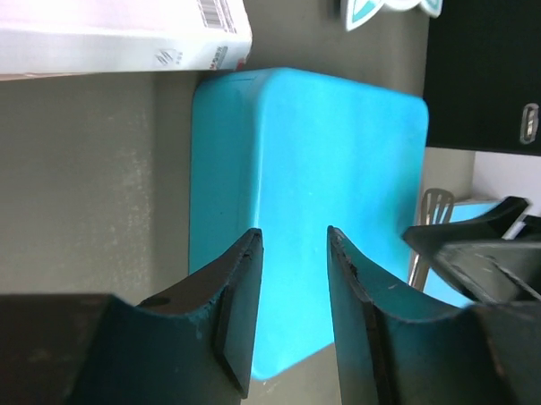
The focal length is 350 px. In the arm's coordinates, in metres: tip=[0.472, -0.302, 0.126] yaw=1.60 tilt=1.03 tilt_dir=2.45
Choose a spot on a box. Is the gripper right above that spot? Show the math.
Box: at (64, 24)
Spot straight below the gripper: (174, 203)
Error right in the image ≈ -0.060 m
Error up in the image ≈ 0.087 m
Image right, in the arm's axes = (cos(yaw), sin(yaw)) = (cos(1.60), sin(1.60)) = (-0.029, 1.000)
Image up, in the arm's axes = (-sin(yaw), cos(yaw)) = (-1.000, -0.029)
Move = error right × image right + error up × image up = -0.060 × (-0.029, 1.000) + 0.087 × (-1.000, -0.029) = (-0.085, -0.063) m
Goal = tip + move = (0.472, -0.302) + (-0.085, -0.063) = (0.387, -0.365) m
Distance to move = √((-0.085)² + (-0.063)²) = 0.106 m
Lined up (within 0.02 m)? 0.106 ≥ 0.02, so no
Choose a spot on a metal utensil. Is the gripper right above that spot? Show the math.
Metal utensil: at (436, 206)
Spot straight below the gripper: (174, 203)
Error right in the image ≈ 0.372 m
Error up in the image ≈ -0.059 m
Image right, in the arm's axes = (cos(yaw), sin(yaw)) = (cos(1.60), sin(1.60)) = (-0.029, 1.000)
Image up, in the arm's axes = (-sin(yaw), cos(yaw)) = (-1.000, -0.029)
Move = error right × image right + error up × image up = 0.372 × (-0.029, 1.000) + (-0.059) × (-1.000, -0.029) = (0.048, 0.374) m
Goal = tip + move = (0.472, -0.302) + (0.048, 0.374) = (0.520, 0.072) m
Distance to move = √(0.048² + 0.374²) = 0.377 m
Lined up (within 0.02 m)? 0.377 ≥ 0.02, so no
